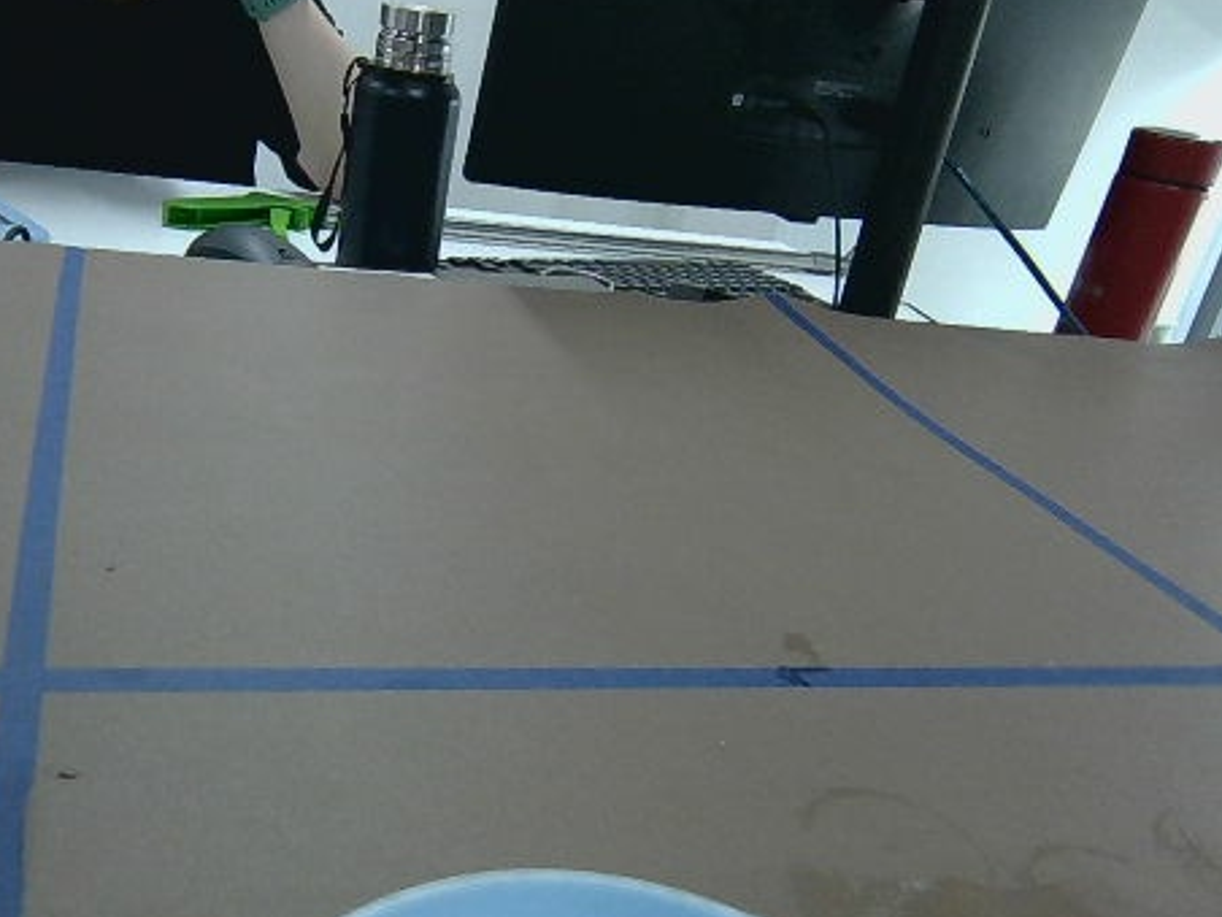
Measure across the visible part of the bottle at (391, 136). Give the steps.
Real size ≈ 6.7 cm
Endpoints: (350, 132), (452, 144)
Apparent size = √((452 - 350)² + (144 - 132)²) = 103 px
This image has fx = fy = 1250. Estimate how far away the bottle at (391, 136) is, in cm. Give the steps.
Depth = focal length · real size / apparent size = 1250 · 6.7 / 103 = 81.3 cm
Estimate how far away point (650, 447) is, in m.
0.511
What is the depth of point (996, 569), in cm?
45.6
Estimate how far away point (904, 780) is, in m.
0.323
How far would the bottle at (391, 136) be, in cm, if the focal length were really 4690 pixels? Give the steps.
Depth = focal length · real size / apparent size = 4690 · 6.7 / 103 = 305.1 cm
